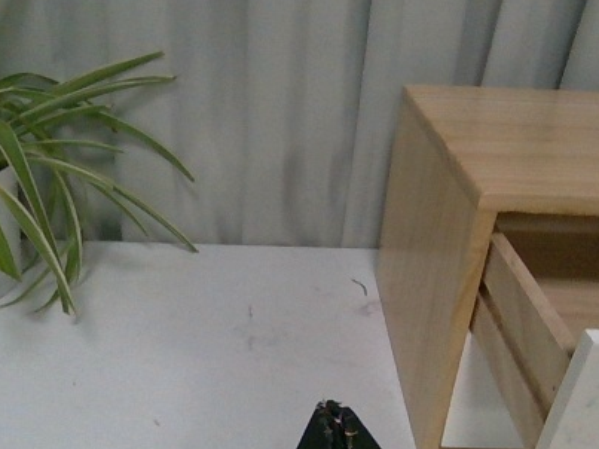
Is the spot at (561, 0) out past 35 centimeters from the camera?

Yes.

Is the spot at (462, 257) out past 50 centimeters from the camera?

No.

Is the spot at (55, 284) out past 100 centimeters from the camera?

No.

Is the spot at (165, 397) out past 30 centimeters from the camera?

Yes.

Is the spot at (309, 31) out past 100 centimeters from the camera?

No.

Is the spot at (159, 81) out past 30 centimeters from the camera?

Yes.

